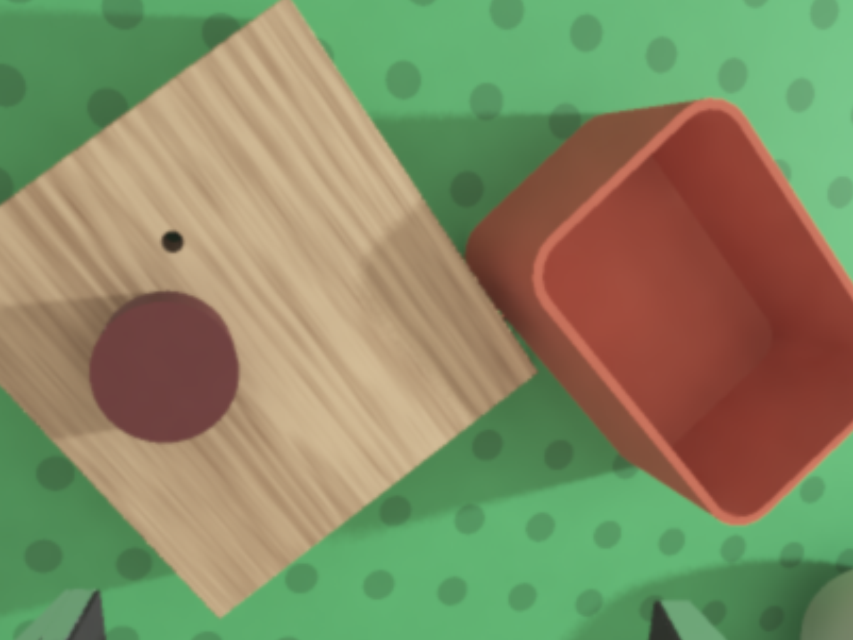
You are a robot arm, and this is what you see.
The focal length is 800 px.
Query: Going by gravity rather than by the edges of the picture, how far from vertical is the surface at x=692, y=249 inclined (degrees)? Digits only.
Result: 90
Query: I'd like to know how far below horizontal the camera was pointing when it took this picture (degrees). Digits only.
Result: 70
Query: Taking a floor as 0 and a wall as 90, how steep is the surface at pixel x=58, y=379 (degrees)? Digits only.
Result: 0
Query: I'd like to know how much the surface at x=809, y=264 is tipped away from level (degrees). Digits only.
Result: 90
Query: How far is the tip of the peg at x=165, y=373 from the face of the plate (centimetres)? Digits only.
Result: 2.5
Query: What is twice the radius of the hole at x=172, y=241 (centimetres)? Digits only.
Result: 0.8
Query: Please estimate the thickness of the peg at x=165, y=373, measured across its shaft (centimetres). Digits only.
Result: 4.6
